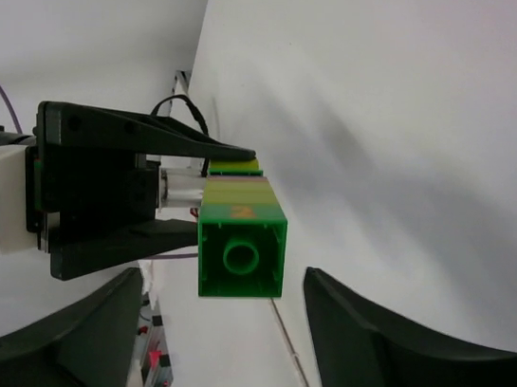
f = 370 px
Prompt: The green end brick at pixel 242,258, left or right of the fingertips, and how much?
Response: 0.007 meters to the right

